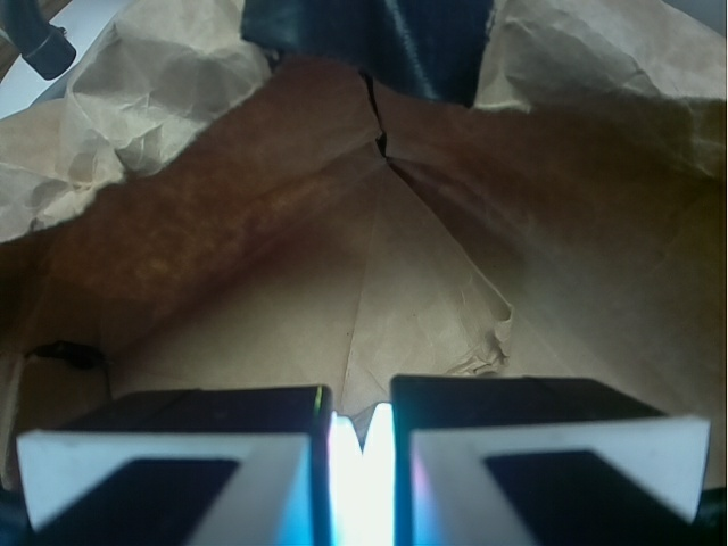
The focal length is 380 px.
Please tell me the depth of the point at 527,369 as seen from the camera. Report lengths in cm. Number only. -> 12.7
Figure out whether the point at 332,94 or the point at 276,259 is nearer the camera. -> point at 332,94
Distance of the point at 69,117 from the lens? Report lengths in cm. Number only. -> 6.5
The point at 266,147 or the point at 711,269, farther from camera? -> point at 266,147
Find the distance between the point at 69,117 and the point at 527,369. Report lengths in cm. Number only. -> 14.2
